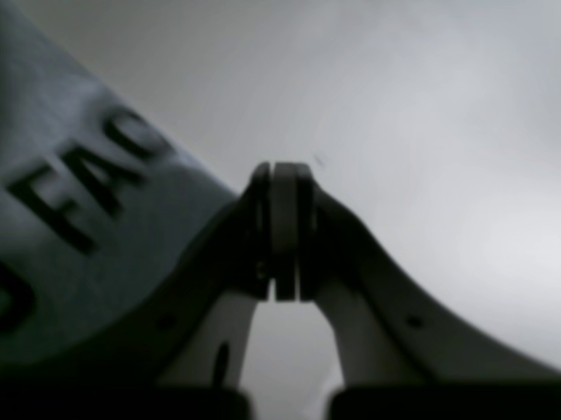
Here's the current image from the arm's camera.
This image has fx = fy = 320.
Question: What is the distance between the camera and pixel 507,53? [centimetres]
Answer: 16.7 centimetres

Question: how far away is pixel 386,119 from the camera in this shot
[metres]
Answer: 0.161 metres

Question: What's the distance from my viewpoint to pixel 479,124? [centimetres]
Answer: 16.3 centimetres

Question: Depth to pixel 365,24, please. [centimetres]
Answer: 16.3 centimetres

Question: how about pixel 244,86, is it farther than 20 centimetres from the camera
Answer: No

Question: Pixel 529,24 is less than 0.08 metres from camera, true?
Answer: No

